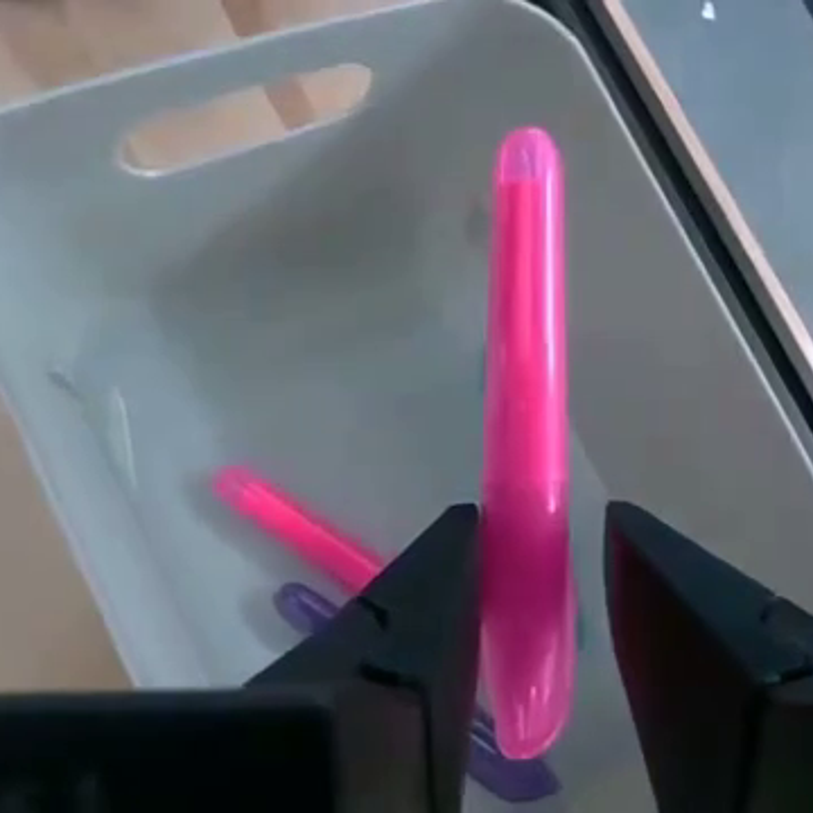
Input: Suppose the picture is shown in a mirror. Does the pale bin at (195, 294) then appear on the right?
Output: yes
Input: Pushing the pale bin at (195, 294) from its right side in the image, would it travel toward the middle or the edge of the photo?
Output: the edge
